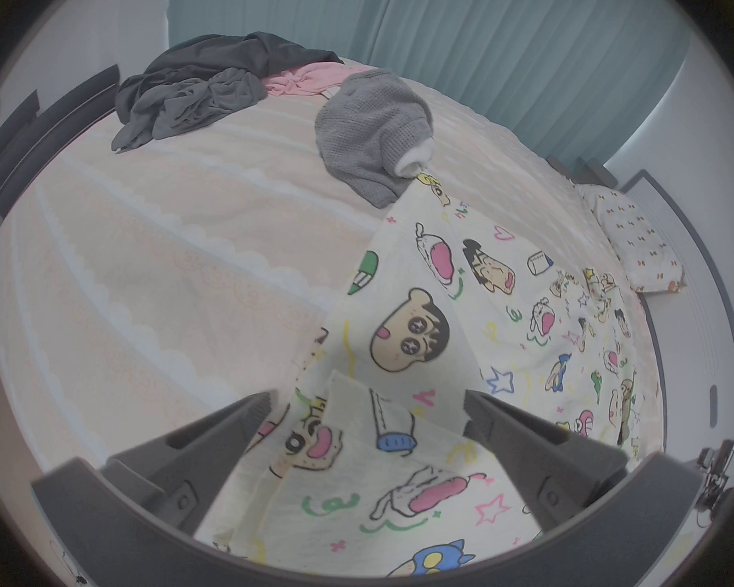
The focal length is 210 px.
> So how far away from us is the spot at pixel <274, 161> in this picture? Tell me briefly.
Depth: 17.7 cm.
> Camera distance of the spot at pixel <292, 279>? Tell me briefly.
12.8 cm, roughly.
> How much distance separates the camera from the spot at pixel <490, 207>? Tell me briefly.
Roughly 24.2 cm.
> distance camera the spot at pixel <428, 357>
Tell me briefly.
Depth: 11.2 cm.
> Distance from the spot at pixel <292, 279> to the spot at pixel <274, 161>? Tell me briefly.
The distance is about 14.0 cm.
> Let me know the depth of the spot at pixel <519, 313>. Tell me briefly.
I'd say 16.2 cm.
